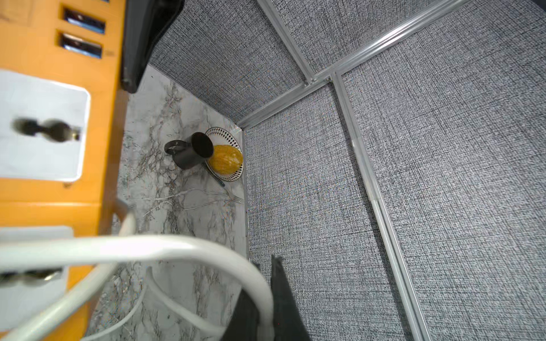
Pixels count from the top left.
Where would the black mug land, top or bottom, once the image is given a quarter-turn counterclockwise?
Answer:
bottom
To push the black mug off the farther of the photo's left and right edges, which side of it do I poke, right or left?
Answer:
left
